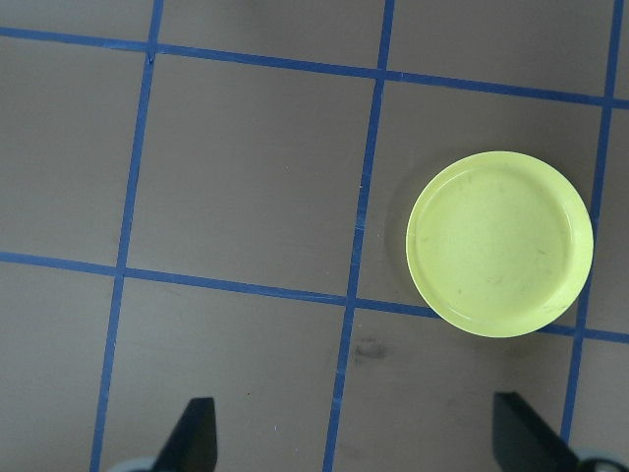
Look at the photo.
the yellow plate breadth ... 186 mm.
distance camera to the yellow plate ... 465 mm.
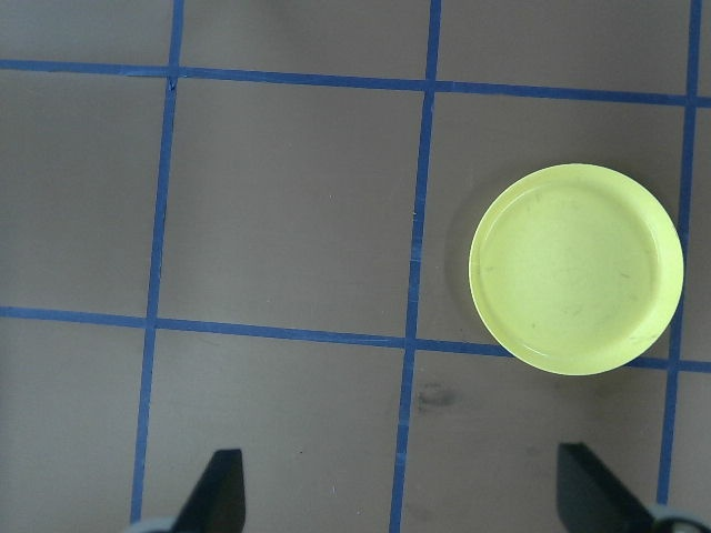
distance camera to the yellow plate ... 463 mm.
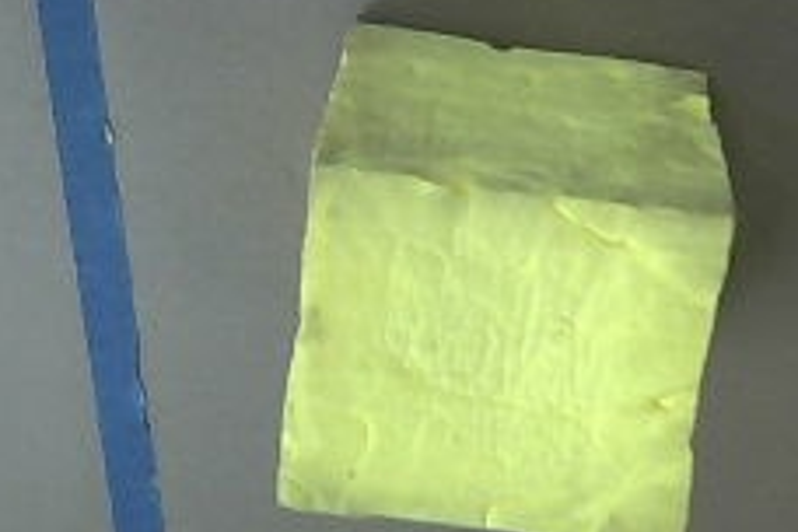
distance camera to the yellow block ... 234 mm.
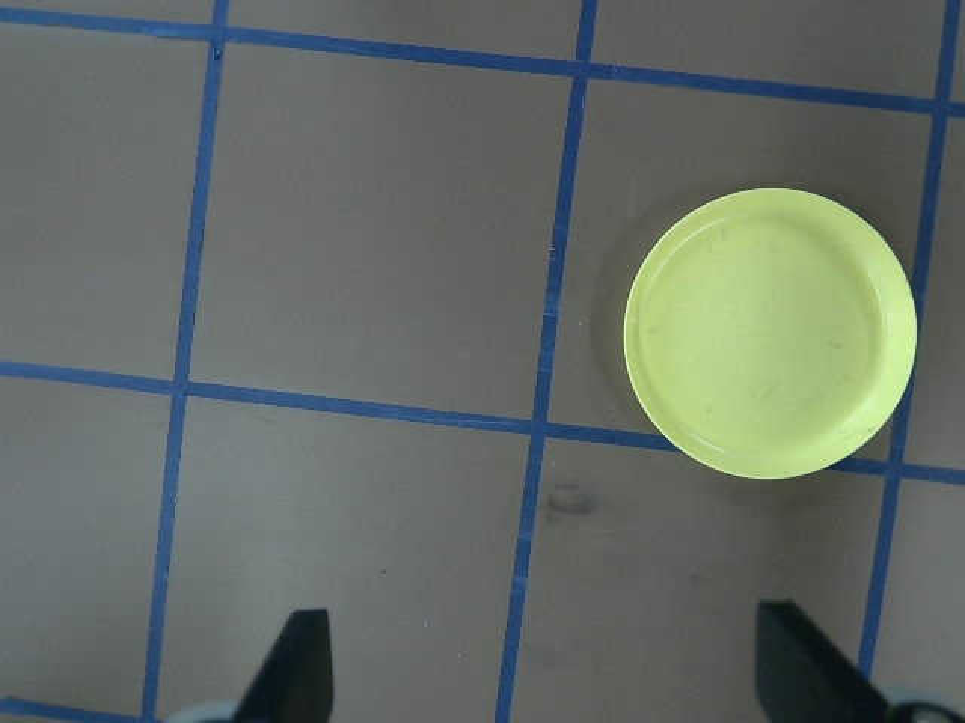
distance camera to the yellow plate ... 457 mm.
